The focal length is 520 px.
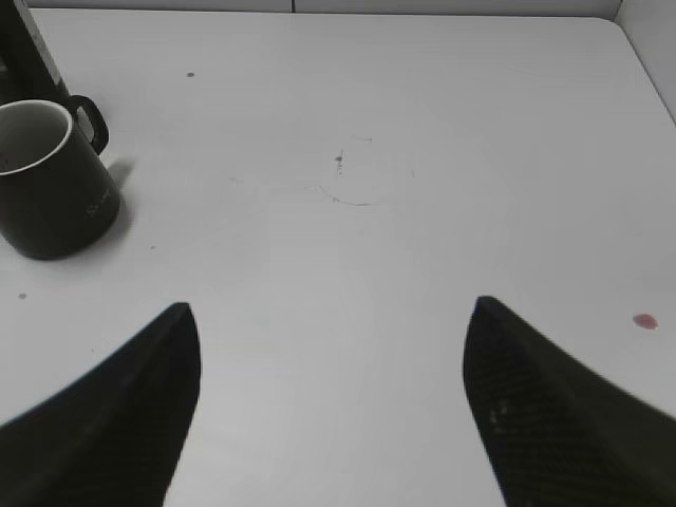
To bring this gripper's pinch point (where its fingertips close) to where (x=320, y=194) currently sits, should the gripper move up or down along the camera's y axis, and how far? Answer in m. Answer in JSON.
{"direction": "up", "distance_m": 0.059}

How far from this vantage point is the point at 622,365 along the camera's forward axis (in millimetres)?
342

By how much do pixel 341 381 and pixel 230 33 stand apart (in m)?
0.44

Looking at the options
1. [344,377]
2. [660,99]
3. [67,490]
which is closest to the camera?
[67,490]

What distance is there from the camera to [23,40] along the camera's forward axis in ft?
1.39

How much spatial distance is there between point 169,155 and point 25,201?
0.15 metres

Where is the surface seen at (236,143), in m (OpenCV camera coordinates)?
(-0.097, -0.085, 0.485)

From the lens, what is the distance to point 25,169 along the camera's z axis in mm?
333

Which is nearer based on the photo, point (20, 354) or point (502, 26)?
point (20, 354)

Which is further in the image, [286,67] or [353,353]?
[286,67]

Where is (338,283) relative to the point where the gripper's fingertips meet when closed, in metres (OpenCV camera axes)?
(0.000, 0.011, 0.265)

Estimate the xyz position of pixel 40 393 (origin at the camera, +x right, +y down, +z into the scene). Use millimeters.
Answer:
(-194, 103, 338)

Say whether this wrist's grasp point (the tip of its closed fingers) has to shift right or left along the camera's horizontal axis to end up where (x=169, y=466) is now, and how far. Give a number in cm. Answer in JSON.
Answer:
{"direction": "left", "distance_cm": 3.2}

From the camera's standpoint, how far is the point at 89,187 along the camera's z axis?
15.01 inches

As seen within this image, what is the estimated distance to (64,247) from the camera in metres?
0.40

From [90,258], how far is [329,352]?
0.20 m

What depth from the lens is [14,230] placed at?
1.218ft

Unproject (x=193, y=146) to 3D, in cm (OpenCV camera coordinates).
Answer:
(-13.6, -8.2, 48.3)

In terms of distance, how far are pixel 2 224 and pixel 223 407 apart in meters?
0.20

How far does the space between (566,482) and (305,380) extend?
0.28 meters

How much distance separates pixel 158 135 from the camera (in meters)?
0.49

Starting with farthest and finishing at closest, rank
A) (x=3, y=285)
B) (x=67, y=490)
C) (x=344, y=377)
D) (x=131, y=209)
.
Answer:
1. (x=131, y=209)
2. (x=3, y=285)
3. (x=344, y=377)
4. (x=67, y=490)

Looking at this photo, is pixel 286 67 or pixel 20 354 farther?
pixel 286 67

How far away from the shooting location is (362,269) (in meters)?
0.39

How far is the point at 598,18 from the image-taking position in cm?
60.8

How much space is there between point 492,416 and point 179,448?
65 mm

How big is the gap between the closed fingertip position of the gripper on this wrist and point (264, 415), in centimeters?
22.8
